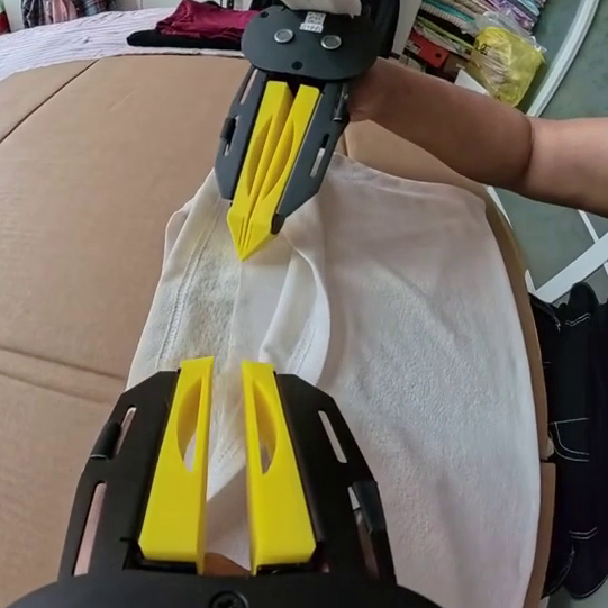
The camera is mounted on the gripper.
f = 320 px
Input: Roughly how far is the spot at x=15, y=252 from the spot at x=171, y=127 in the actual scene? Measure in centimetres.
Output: 32.6
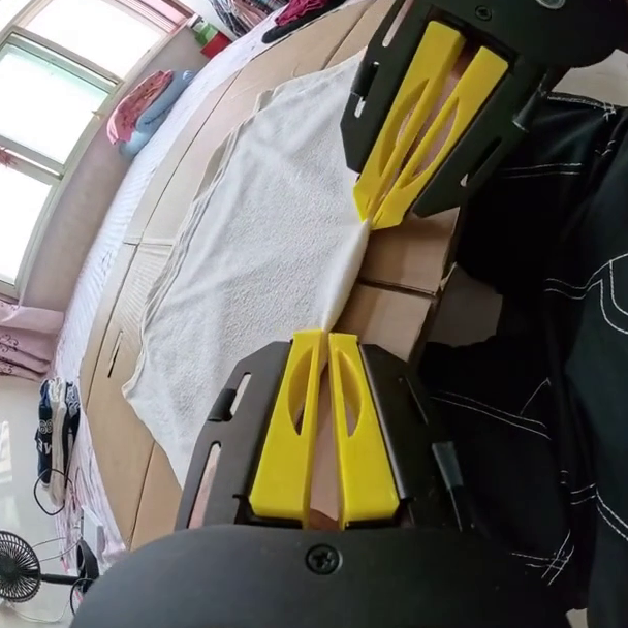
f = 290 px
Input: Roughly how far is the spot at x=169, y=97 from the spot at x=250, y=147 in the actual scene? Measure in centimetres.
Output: 252.7
